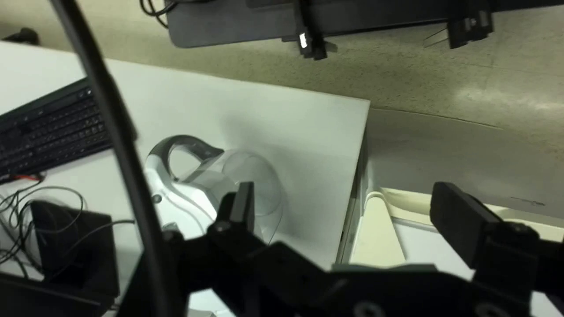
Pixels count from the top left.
The real-world distance between the surface at (156, 168) and the keyboard at (52, 127) is approximately 0.531 m.
The real-world distance between the surface at (496, 175) and the surface at (454, 258) is approximately 0.251 m.
The real-world distance between the surface at (391, 176) and the surface at (491, 279) is approximately 0.461 m.
The real-world distance between the surface at (231, 239) and the surface at (346, 23) is approximately 0.426 m.
The range from the camera to the keyboard at (52, 127) is 0.767 m.
Measured from the camera, the surface at (156, 168) is 0.412 m away.
